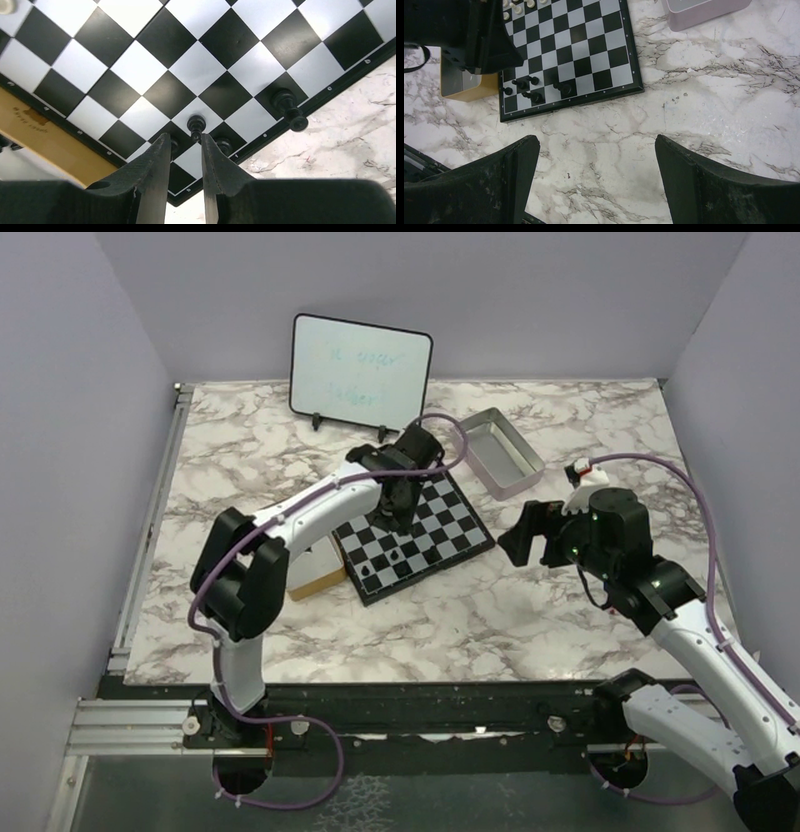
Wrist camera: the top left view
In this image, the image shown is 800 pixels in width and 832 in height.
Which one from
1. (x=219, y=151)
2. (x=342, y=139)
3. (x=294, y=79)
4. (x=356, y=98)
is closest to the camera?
(x=219, y=151)

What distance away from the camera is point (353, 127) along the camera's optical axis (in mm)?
226

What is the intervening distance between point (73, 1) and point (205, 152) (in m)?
0.14

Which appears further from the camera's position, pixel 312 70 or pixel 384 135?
pixel 384 135

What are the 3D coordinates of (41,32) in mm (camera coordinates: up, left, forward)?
(57, 113, 172)

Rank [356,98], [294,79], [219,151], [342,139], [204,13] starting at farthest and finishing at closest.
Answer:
[342,139] > [356,98] > [294,79] > [204,13] > [219,151]

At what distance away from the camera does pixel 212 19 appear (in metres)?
0.17

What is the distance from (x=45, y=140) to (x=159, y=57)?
115 millimetres

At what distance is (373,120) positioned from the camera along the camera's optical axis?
0.22m

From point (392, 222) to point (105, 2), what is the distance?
0.589 ft

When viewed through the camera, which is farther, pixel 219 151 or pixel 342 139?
pixel 342 139

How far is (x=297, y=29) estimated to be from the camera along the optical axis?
16.8 centimetres

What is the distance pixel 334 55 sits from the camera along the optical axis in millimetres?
176

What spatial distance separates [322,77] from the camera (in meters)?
0.18

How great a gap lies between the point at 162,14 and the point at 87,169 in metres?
0.14

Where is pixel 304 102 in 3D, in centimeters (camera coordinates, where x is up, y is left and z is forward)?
(0.8, -8.6, 19.5)

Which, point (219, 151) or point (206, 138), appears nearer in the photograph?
point (219, 151)

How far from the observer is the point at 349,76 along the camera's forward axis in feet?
0.60

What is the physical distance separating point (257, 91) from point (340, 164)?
0.437ft

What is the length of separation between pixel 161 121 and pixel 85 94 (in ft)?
0.21

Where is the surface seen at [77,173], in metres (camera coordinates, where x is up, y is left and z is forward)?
(-0.051, 0.098, 0.198)

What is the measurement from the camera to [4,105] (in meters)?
0.19

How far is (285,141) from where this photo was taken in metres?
0.23
